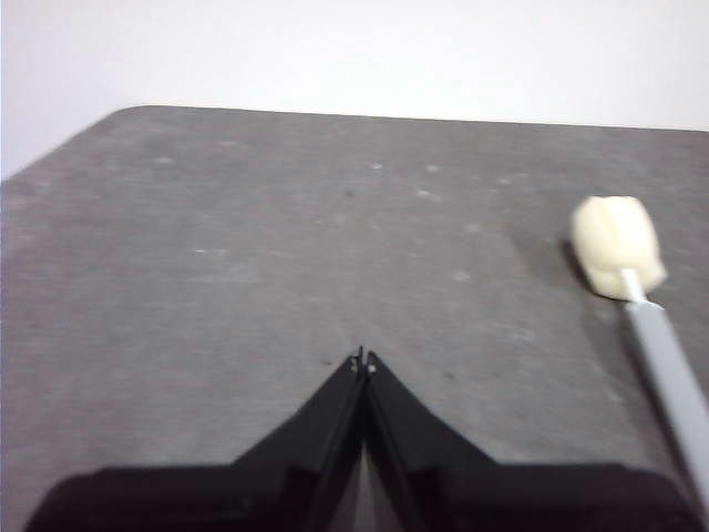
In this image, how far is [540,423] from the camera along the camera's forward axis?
0.268m

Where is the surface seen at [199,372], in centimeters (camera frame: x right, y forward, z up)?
(-9.3, 28.7, -6.0)

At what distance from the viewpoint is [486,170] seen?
0.574 metres

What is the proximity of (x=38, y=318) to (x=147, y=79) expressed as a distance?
1.586ft

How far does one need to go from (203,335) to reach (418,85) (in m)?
0.518

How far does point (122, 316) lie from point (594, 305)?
32.4 cm

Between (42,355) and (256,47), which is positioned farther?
(256,47)

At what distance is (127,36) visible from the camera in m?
0.666

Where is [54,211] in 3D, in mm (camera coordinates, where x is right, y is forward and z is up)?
(-269, 441, 49)

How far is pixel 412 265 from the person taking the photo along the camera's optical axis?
396 millimetres

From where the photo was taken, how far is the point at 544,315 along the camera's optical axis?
1.150ft

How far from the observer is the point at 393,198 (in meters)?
0.498

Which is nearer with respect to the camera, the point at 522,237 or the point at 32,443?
the point at 32,443

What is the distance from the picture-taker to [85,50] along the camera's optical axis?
0.676 metres

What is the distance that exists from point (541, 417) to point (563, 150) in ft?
1.526

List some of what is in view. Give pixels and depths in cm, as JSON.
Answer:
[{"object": "cup brush", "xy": [632, 288], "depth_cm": 34.7}]

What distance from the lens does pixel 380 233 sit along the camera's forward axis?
43.9cm

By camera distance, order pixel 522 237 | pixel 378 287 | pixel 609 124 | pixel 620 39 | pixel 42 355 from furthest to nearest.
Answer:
1. pixel 609 124
2. pixel 620 39
3. pixel 522 237
4. pixel 378 287
5. pixel 42 355
